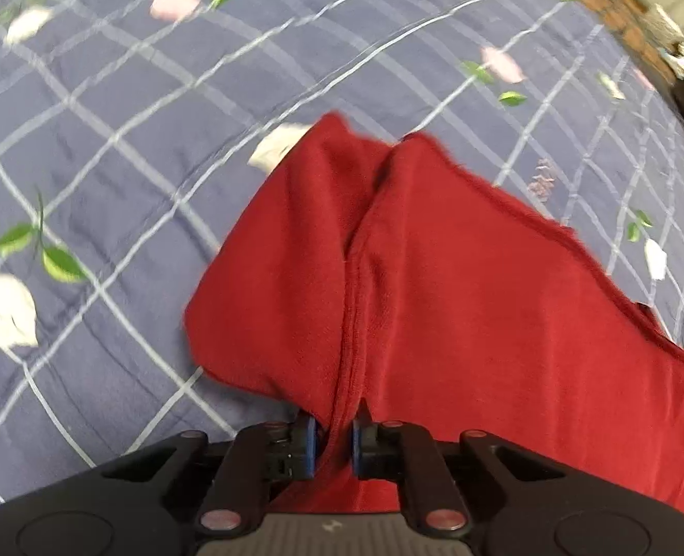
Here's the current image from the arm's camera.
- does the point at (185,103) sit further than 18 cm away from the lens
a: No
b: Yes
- b
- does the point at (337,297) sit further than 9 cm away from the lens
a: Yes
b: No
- a
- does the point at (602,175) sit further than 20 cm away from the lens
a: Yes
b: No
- a
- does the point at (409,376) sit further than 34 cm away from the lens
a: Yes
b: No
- b
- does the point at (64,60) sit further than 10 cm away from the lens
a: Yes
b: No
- a
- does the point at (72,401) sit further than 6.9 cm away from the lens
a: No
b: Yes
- b
